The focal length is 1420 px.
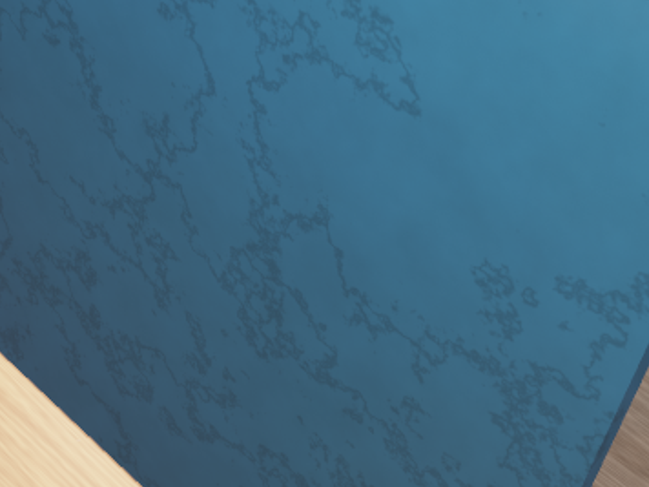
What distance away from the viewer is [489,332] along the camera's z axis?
3.055ft

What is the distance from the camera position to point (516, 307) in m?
0.90

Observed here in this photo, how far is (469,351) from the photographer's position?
37.59 inches

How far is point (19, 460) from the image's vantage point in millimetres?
692

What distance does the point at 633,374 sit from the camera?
859 millimetres

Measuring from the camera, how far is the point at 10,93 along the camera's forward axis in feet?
4.01
